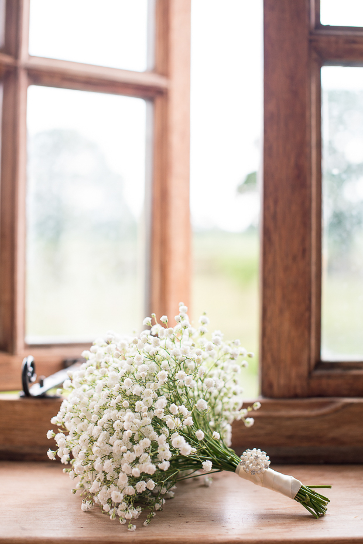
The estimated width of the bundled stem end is 3.5 centimeters.
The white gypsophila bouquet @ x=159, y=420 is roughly 22.5 centimeters across.
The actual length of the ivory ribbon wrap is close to 7.2 centimeters.
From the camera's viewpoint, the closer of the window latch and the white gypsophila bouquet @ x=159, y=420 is the white gypsophila bouquet.
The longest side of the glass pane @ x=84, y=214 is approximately 37.9 centimeters.
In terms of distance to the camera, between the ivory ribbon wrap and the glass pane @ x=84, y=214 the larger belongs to the glass pane.
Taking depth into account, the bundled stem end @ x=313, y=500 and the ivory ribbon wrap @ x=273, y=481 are 4.7 centimeters apart.
